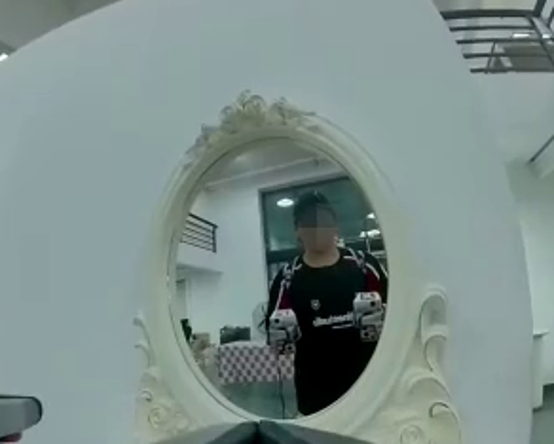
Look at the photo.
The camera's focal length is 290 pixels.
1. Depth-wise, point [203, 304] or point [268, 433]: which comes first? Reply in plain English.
That's point [268, 433].
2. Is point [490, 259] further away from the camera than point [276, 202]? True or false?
false
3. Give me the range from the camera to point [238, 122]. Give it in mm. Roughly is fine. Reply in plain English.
590 millimeters from the camera.
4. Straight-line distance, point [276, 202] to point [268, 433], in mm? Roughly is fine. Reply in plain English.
Looks like 533 millimeters.
